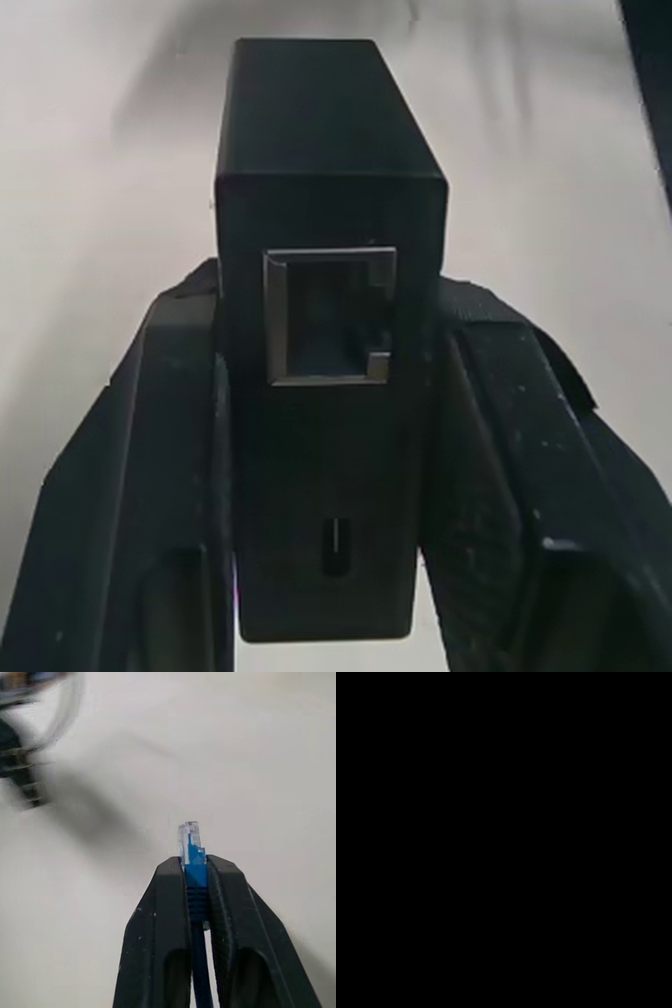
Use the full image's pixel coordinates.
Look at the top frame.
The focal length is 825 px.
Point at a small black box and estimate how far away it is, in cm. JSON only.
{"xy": [326, 262], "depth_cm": 7.2}
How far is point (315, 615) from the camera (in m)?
0.084
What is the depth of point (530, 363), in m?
0.073
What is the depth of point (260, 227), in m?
0.072
